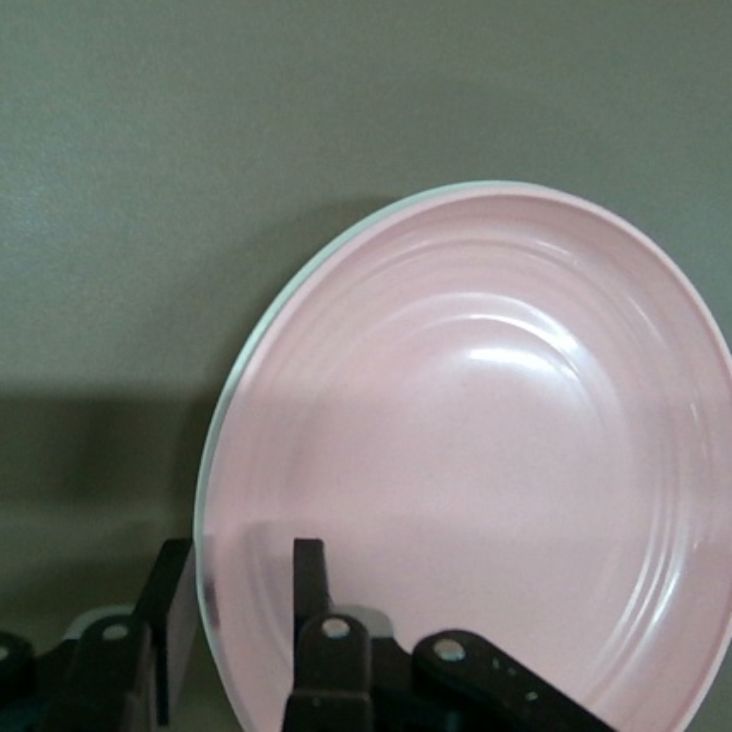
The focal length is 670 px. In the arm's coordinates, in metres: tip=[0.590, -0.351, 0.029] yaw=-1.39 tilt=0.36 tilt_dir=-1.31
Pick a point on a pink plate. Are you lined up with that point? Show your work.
Pink plate: pixel (488, 401)
Spot straight below the gripper: (228, 557)
Offset right in the picture ≈ 0.089 m
Offset up in the picture ≈ 0.033 m
Picture right, in the arm's axes = (cos(yaw), sin(yaw)) = (cos(-1.39), sin(-1.39)) = (0.180, -0.984)
Picture up, in the arm's axes = (-sin(yaw), cos(yaw)) = (0.984, 0.180)
Move = offset right · picture right + offset up · picture up = 0.089 · (0.180, -0.984) + 0.033 · (0.984, 0.180) = (0.048, -0.082) m
New position = tip + move = (0.590, -0.351) + (0.048, -0.082) = (0.638, -0.433) m
Distance to move = √(0.048² + (-0.082)²) = 0.095 m
Lined up (within 0.02 m)? 0.095 ≥ 0.02, so no
